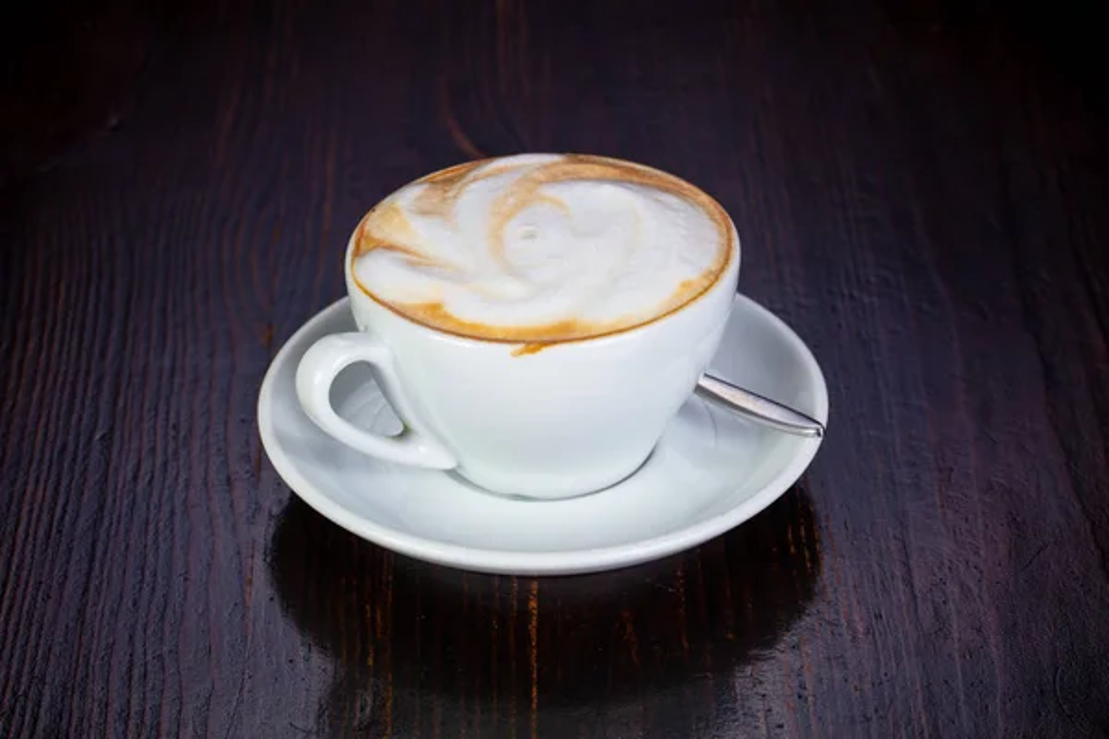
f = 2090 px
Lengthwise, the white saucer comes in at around 13.9 cm.
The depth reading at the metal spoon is 56.1 cm.
